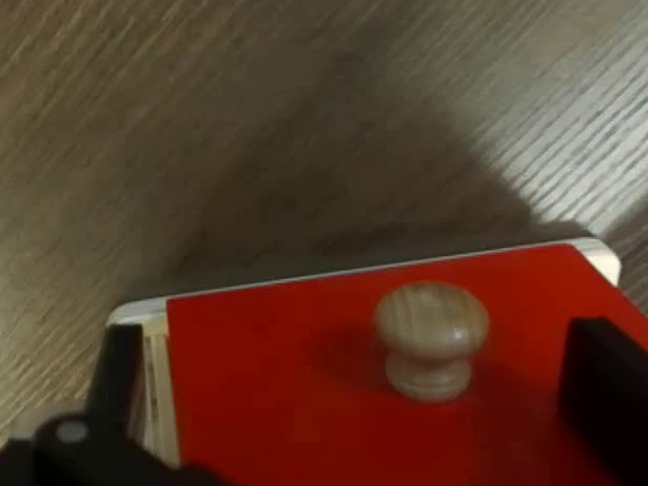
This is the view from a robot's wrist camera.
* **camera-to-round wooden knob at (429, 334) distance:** 15.9 centimetres
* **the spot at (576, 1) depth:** 19.7 centimetres
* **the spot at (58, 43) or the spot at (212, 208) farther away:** The spot at (212, 208)
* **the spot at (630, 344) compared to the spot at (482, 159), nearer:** The spot at (630, 344)
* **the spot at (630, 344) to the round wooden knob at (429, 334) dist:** 3.6 centimetres
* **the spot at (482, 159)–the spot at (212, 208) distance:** 7.3 centimetres
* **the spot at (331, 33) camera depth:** 18.9 centimetres
